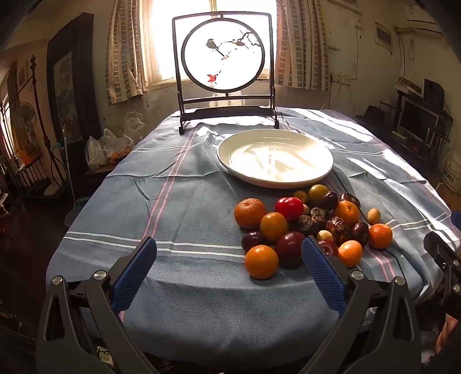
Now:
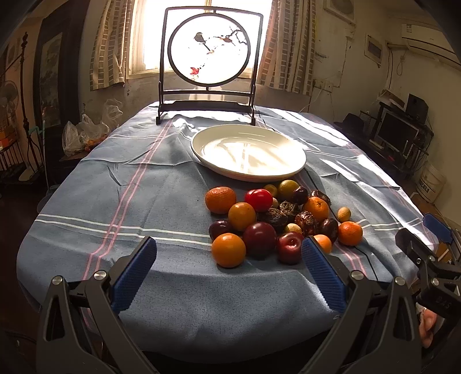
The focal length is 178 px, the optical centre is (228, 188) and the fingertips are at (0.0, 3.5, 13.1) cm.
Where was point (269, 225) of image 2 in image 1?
[301, 235]
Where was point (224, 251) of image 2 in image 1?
[256, 263]
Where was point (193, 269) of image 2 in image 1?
[226, 282]
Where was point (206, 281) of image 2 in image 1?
[240, 294]
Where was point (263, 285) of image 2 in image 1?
[295, 296]
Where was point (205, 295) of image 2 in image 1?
[238, 307]
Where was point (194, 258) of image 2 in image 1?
[227, 271]
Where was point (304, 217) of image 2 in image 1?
[335, 223]
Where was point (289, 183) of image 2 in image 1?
[318, 188]
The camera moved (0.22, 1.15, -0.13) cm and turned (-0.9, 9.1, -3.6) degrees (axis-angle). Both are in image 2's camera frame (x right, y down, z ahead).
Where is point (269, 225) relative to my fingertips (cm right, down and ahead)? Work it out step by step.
In image 1: (301, 235)
Lens distortion: small
Corrected for the turn = (301, 235) rotated by (0.9, -9.1, 3.6) degrees = (267, 233)
Disparity in y = 233 - 225 = 8 px, too small to triangulate
Depth by eye ≈ 20.0 cm
Right of the camera ≈ 4.8 cm
Down from the camera ≈ 4.3 cm
Offset = (right, down, depth) - fingertips = (4.8, 4.3, 20.0) - (0.0, 3.5, 13.1) = (4.8, 0.8, 6.9) cm
Would the fingertips close on that exact spot? no
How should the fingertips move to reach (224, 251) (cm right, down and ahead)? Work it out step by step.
In image 1: (256, 263)
Lens distortion: too large to triangulate
Depth by eye ≈ 17.6 cm
Right of the camera ≈ -0.5 cm
Down from the camera ≈ 6.5 cm
Offset = (right, down, depth) - fingertips = (-0.5, 6.5, 17.6) - (0.0, 3.5, 13.1) = (-0.5, 3.0, 4.5) cm
Would the fingertips close on that exact spot? no
